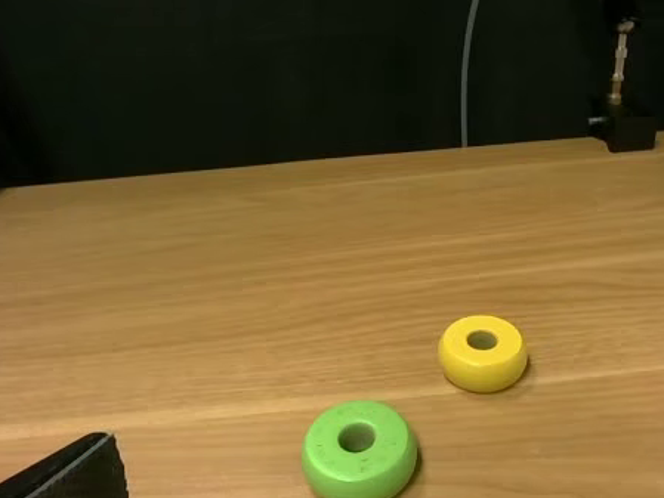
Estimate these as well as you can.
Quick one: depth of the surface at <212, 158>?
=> approximately 72.8 cm
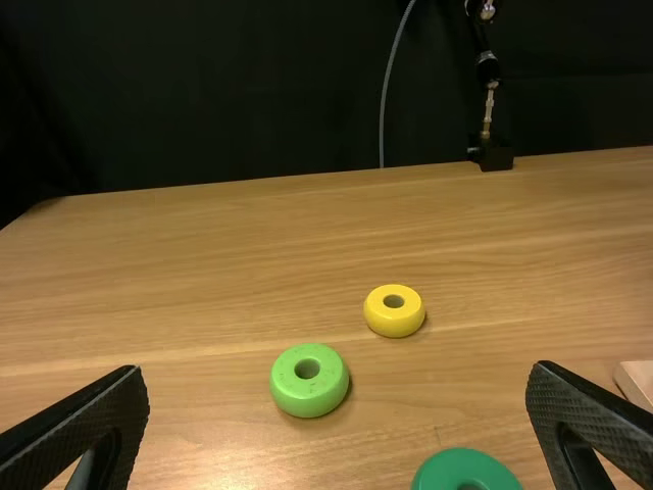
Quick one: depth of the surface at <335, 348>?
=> approximately 30.4 cm
